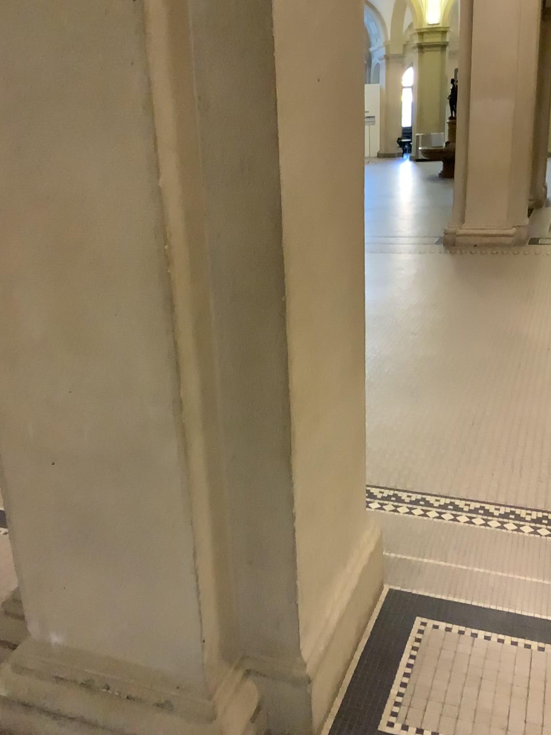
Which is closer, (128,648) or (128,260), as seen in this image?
(128,260)

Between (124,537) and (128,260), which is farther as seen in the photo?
(124,537)

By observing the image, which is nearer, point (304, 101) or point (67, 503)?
point (304, 101)

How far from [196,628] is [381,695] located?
652 mm

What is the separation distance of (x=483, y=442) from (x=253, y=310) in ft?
7.59

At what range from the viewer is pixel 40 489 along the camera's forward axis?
1776mm

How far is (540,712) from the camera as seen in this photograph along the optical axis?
195 cm

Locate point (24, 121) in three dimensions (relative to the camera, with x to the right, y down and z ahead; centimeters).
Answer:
(-51, -50, 146)

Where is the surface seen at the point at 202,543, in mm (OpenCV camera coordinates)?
(-171, 414, 1695)

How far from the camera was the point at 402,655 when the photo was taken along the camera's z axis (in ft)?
7.16

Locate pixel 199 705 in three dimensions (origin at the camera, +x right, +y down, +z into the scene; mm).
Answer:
(-183, 815, 1740)

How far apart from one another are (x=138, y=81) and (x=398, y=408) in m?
2.94

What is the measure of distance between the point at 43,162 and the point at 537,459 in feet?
8.88

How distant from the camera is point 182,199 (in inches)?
60.4

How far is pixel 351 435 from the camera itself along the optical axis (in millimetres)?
2157

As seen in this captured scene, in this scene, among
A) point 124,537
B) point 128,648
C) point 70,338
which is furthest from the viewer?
point 128,648

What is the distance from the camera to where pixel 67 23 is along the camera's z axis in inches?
53.2

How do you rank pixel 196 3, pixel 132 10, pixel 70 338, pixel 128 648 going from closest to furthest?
1. pixel 132 10
2. pixel 196 3
3. pixel 70 338
4. pixel 128 648

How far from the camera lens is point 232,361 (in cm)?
164

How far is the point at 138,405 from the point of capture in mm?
1570

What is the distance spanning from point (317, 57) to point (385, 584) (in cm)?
174

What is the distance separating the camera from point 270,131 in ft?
4.95

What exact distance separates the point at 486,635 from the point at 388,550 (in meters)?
0.55
